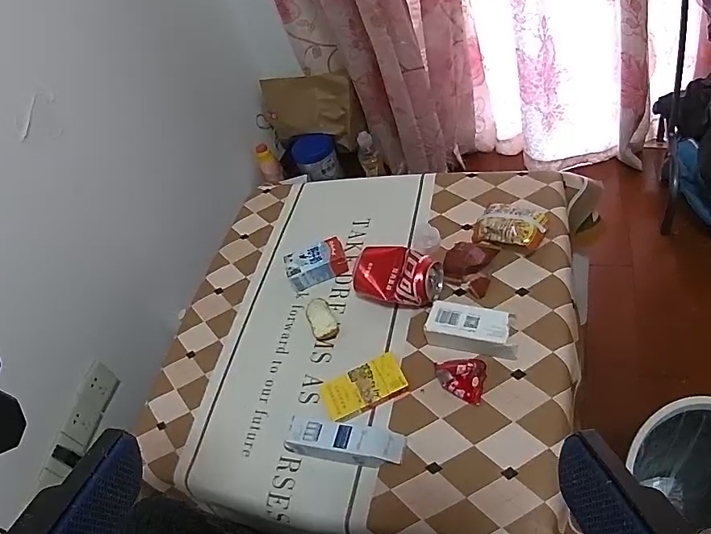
(1) What does the crushed red can seen at x=399, y=275 measure across? (Unit: centimeters) Leave out the unit.
Solution: 7.9
(2) Which is at less depth: the crushed red can seen at x=399, y=275 or the blue-and-white box seen at x=345, y=441?
Solution: blue-and-white box
(3) Tell me: the brown-and-cream checked cloth seen at x=524, y=453 or the white box seen at x=470, y=330, which is nearer the camera?
Solution: brown-and-cream checked cloth
(4) Kindly provide the distance between the red wrapper seen at x=462, y=378 and the yellow packet seen at x=365, y=388. (Unit: centimeters) Leave out the unit.
Solution: 11.6
(5) From the camera, how far is the round white-rimmed bin seen at x=700, y=473? (Unit: centimeters) Leave out the unit.
Solution: 65.7
